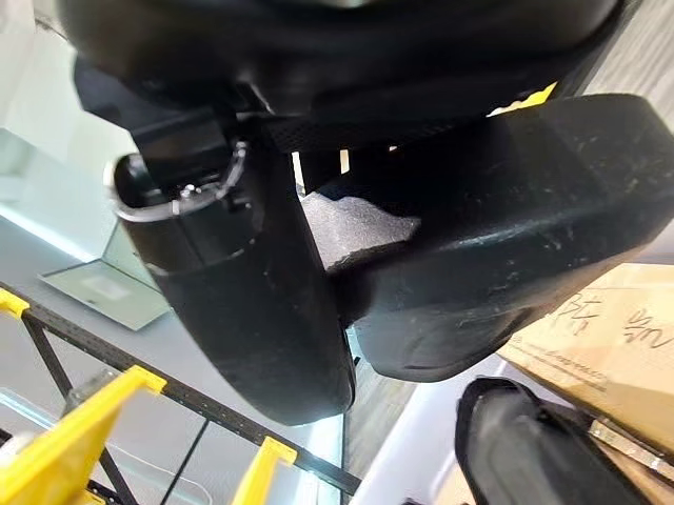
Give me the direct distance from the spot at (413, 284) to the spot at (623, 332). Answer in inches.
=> approx 10.7 inches
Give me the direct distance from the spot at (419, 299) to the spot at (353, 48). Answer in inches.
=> approx 2.0 inches
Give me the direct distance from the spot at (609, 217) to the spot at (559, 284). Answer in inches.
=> approx 0.7 inches
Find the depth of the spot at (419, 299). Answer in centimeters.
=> Approximately 7.2 centimeters.
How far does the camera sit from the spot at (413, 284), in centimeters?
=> About 6.9 centimeters.
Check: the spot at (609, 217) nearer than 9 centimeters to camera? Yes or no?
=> yes
